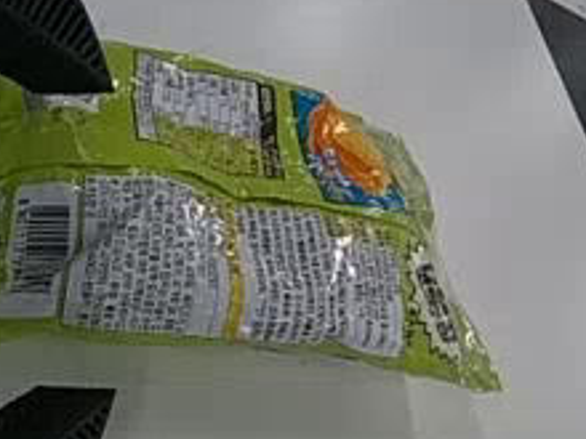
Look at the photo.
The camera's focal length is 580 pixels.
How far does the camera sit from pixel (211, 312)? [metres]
0.193 m.
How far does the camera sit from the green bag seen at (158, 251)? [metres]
0.190 m.
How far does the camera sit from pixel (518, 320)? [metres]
0.352 m.
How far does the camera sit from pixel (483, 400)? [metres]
0.302 m.
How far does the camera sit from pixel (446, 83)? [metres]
0.473 m.
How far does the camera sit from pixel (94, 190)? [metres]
0.194 m.
